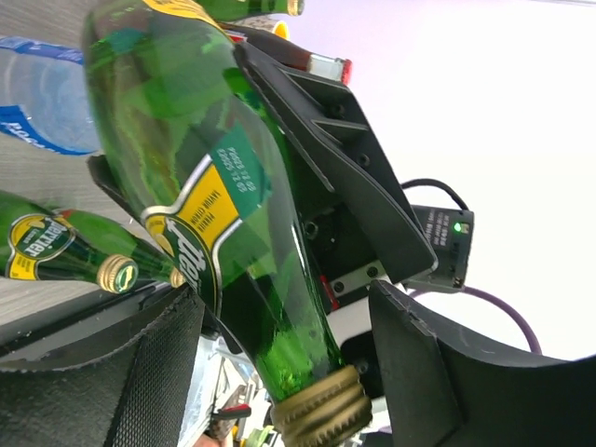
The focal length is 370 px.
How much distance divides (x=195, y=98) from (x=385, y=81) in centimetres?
83.5

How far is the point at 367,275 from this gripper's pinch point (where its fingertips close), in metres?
0.063

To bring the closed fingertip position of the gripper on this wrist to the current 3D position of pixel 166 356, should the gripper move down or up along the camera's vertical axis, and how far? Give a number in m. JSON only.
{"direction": "down", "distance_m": 0.018}

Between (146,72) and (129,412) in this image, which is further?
(146,72)

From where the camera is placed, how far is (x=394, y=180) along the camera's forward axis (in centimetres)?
18.0

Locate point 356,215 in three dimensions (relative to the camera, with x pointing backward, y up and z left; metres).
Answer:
(-0.165, 0.004, -0.026)

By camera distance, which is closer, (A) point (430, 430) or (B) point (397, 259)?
(A) point (430, 430)

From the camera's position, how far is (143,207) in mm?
116

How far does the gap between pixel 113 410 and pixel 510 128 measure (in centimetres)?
92.8

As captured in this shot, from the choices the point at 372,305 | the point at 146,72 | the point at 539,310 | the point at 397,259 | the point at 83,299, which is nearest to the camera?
the point at 146,72

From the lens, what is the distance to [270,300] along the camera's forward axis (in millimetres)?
107

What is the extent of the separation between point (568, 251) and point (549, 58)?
423 mm

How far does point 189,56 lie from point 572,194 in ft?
3.034

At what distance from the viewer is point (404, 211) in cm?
17.3

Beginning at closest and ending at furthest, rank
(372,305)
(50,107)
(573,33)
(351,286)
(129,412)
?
(129,412) < (372,305) < (351,286) < (50,107) < (573,33)

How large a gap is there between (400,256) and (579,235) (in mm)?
851

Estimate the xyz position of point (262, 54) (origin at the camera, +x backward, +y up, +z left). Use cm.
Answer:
(-13.5, 6.3, 1.4)

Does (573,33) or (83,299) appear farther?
(573,33)

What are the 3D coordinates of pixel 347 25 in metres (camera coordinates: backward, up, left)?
(-0.862, 0.475, -0.116)

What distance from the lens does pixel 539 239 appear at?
2.693 ft

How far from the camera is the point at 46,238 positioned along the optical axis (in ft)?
0.893

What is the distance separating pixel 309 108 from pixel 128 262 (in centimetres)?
19.6

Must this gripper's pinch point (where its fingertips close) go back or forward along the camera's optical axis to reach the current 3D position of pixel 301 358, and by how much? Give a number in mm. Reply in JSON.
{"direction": "back", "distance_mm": 46}

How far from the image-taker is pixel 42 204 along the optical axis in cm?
39.7

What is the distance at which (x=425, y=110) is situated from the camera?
33.29 inches

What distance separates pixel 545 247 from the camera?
819mm

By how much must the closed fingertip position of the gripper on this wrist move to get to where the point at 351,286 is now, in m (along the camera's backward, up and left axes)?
(-0.050, -0.015, -0.032)
